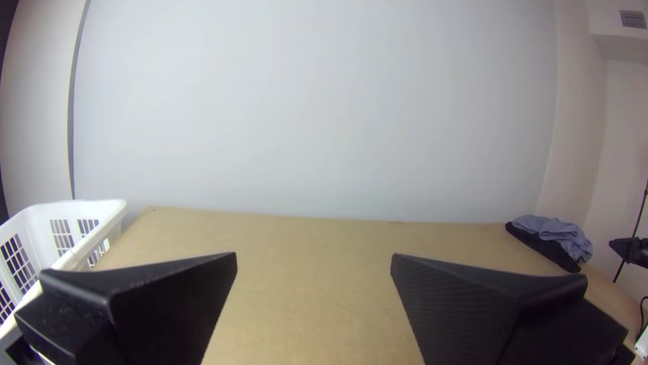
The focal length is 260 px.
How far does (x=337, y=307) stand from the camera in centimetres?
32.0

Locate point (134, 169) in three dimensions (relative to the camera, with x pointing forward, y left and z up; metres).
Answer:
(0.585, 0.515, 0.041)

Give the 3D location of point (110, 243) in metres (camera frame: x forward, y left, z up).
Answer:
(0.342, 0.374, -0.104)

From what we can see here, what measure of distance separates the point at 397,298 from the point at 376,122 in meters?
0.472

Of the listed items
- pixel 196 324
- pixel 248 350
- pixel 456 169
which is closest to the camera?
pixel 196 324

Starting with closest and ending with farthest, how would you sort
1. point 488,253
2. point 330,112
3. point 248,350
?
1. point 248,350
2. point 488,253
3. point 330,112

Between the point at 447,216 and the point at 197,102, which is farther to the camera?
the point at 447,216

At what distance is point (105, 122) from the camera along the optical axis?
1.754 ft

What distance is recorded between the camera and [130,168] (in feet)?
1.908

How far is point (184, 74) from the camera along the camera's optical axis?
0.559 m

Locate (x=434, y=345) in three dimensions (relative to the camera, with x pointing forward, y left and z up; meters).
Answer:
(0.069, -0.037, -0.053)

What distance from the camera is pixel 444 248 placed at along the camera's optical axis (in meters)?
0.536

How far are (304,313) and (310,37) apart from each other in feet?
1.993

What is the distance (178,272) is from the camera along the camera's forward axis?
0.062 m

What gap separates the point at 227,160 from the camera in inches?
24.97

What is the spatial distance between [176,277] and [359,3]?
0.749 meters

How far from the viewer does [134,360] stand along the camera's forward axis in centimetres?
3.8

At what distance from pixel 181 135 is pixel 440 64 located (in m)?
0.748

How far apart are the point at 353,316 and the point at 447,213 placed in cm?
64.2

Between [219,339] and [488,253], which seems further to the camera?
[488,253]

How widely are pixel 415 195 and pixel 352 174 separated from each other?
0.727ft

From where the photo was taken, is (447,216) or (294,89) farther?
(447,216)

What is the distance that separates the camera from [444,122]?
28.74 inches
